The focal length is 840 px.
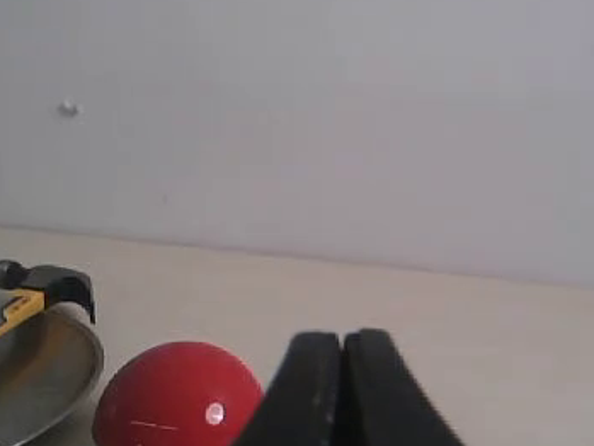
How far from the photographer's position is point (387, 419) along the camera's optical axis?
9.2cm

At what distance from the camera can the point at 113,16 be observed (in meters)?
0.71

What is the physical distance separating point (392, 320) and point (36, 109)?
0.38m

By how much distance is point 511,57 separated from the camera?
627 mm

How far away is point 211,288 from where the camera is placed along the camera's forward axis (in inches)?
27.47

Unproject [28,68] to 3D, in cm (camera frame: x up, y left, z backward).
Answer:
(13.9, 24.2, -76.1)

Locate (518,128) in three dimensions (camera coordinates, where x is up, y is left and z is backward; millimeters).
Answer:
(74, -173, -647)

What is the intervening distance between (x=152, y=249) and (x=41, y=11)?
23.2cm

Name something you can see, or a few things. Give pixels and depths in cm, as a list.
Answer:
- red button (174, 409): 43.2 cm

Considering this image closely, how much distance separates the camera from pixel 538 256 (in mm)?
685

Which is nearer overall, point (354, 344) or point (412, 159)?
point (354, 344)

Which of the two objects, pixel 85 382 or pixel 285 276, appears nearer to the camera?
pixel 85 382

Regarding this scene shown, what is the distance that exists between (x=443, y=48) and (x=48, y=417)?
1.250 feet

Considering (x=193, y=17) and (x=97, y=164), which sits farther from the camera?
(x=97, y=164)

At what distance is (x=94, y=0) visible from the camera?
2.345 feet

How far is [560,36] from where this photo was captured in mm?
610

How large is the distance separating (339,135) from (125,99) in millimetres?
197

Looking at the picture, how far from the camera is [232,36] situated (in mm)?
689
